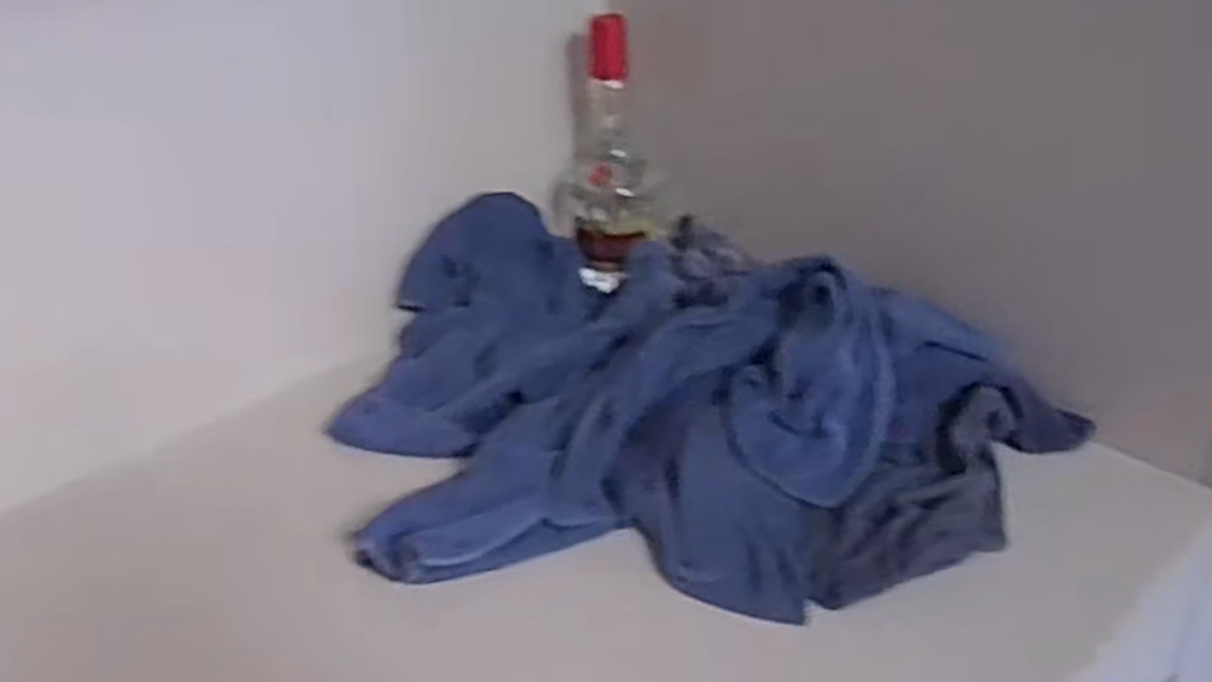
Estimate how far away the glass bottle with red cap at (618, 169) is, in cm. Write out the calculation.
Edges: (586, 35), (623, 276)
True span ≈ 22.2 cm
Span in pixels = sqrt((623 - 586)^2 + (276 - 35)^2) = 244 px
Focal length ≈ 1050 px
Distance from the camera = focal length * true span / span in pixels = 1050 * 22.2 / 244 = 95.5 cm
